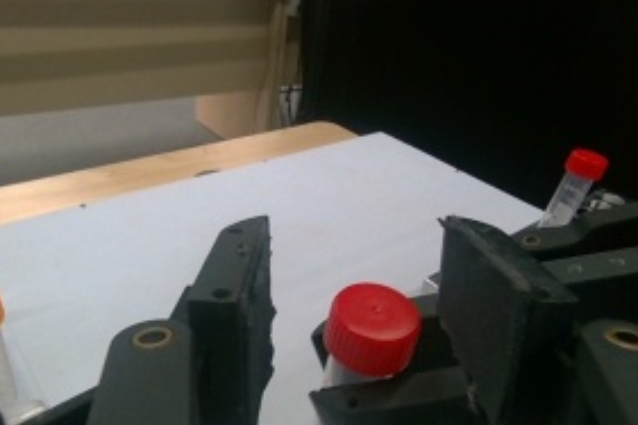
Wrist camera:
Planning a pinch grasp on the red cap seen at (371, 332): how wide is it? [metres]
0.020 metres
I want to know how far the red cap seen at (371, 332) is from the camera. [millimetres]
113 millimetres
